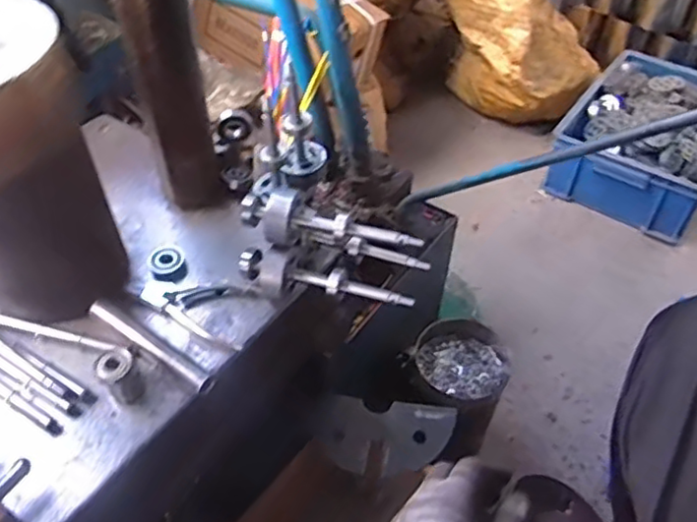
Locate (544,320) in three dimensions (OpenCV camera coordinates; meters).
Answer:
(0.347, 0.106, 1.148)

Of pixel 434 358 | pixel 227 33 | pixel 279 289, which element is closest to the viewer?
pixel 279 289

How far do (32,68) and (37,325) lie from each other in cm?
25.5

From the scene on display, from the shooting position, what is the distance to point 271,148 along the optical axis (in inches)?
25.63

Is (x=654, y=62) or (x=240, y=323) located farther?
(x=654, y=62)

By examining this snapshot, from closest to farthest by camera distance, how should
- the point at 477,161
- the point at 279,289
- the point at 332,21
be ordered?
the point at 279,289 < the point at 332,21 < the point at 477,161

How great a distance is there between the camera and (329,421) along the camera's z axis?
0.77m

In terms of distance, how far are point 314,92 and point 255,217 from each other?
242mm

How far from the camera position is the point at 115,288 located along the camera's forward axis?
60.3 cm

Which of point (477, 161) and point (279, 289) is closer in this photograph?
point (279, 289)

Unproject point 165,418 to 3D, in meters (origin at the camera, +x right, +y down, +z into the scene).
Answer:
(-0.154, 0.132, 0.538)

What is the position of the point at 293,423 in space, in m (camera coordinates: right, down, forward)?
(-0.065, 0.194, 0.766)

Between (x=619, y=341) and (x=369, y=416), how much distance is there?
1.839ft

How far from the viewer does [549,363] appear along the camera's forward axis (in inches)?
43.37

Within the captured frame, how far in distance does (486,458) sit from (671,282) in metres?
0.53

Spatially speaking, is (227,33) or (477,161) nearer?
(227,33)

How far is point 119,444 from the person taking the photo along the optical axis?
20.50 inches

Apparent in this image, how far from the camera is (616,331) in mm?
1139

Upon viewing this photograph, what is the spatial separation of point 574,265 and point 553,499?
47.5 cm

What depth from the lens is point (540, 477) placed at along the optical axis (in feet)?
3.15

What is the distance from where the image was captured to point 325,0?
2.149 feet

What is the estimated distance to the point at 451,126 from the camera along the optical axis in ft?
4.98

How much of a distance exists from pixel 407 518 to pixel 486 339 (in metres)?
0.49
